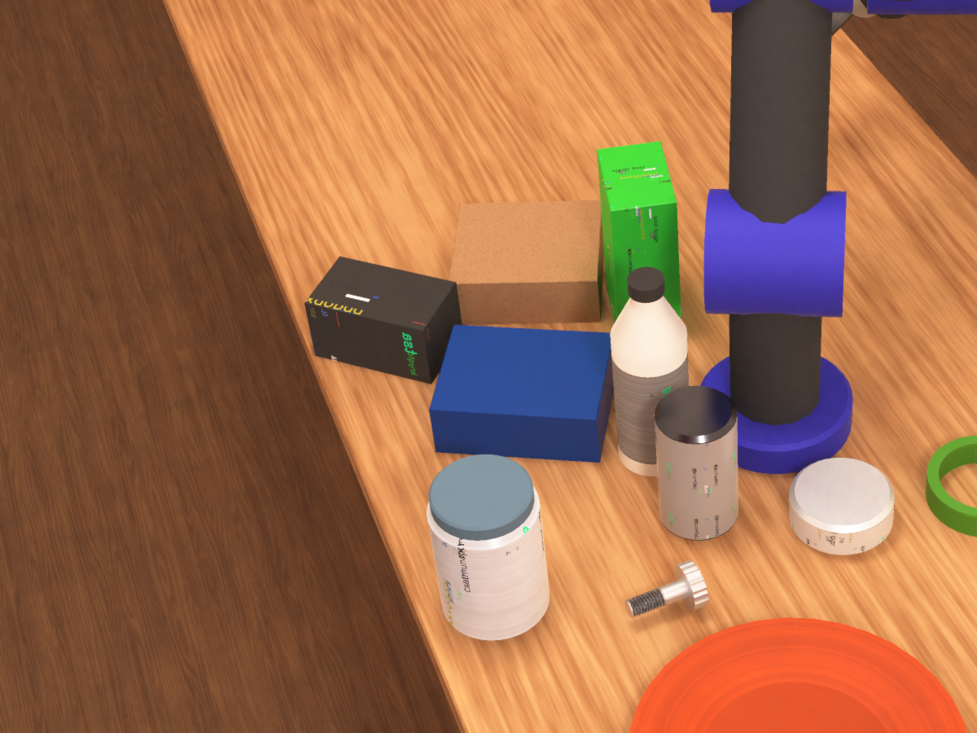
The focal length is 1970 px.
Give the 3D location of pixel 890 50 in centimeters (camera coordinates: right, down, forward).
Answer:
(66.3, -52.2, 325.8)

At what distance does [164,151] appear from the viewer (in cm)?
324.1

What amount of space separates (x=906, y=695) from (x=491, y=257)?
595mm

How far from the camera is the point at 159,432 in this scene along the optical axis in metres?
2.748

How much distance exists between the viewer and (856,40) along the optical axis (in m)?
3.288

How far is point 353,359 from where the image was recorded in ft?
6.014

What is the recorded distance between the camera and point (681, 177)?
6.568 ft

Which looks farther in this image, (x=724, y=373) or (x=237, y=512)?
(x=237, y=512)

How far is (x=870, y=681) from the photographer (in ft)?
4.940

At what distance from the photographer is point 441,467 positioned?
68.16 inches

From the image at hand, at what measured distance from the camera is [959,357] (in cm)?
177.1

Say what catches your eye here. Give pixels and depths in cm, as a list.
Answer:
- bolt (672,592): 156.8 cm
- jar (488,546): 150.2 cm

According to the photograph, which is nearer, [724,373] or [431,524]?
[431,524]

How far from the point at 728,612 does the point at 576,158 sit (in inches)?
24.70

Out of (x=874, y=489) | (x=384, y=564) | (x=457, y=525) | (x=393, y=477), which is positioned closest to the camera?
(x=457, y=525)

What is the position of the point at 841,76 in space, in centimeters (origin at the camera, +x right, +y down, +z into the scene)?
(37.6, -30.9, 210.4)

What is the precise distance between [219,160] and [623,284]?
1.567m

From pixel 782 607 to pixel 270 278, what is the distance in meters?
1.538
